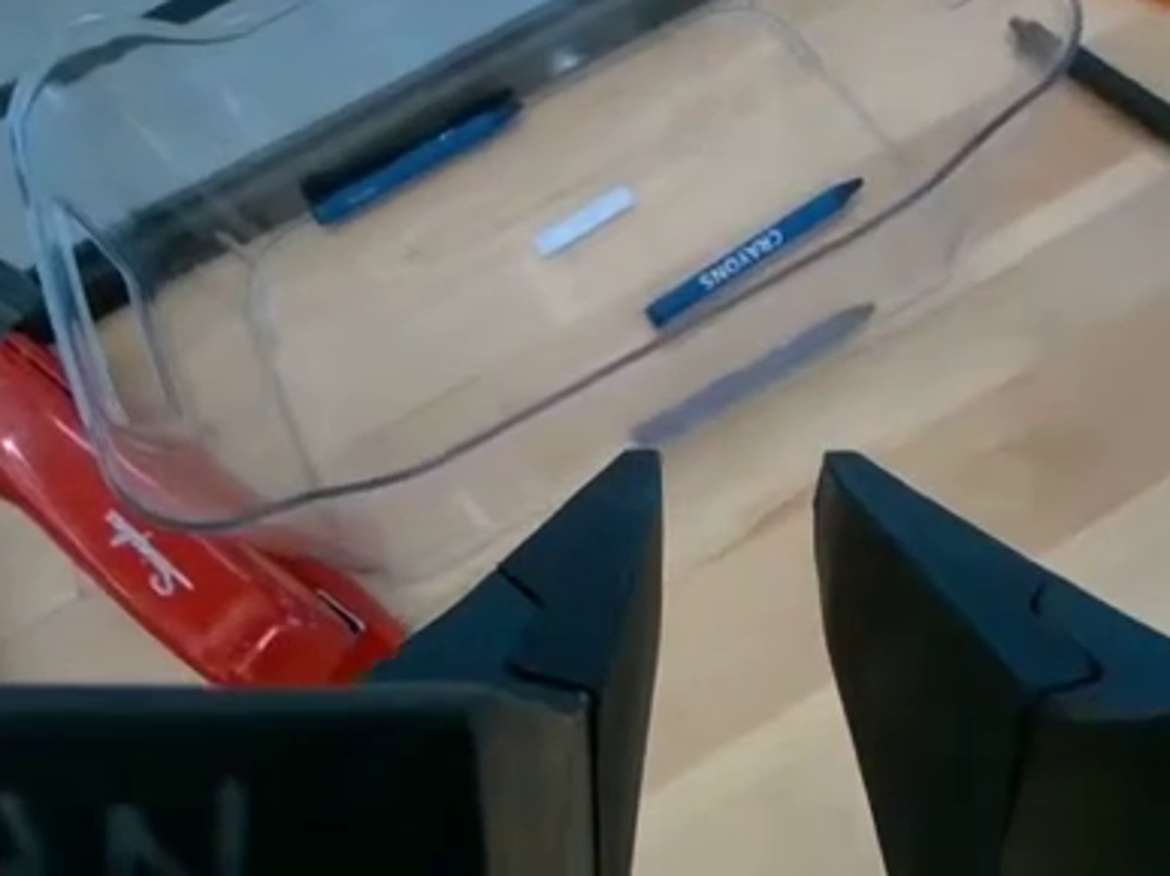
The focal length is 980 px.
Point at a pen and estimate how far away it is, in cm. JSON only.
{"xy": [418, 155], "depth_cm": 36.9}
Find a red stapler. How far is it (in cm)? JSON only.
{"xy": [264, 617], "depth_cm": 24.9}
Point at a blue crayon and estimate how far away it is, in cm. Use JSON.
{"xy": [808, 215], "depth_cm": 33.9}
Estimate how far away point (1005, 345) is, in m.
0.312
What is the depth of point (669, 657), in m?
0.283
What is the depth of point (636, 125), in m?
0.369
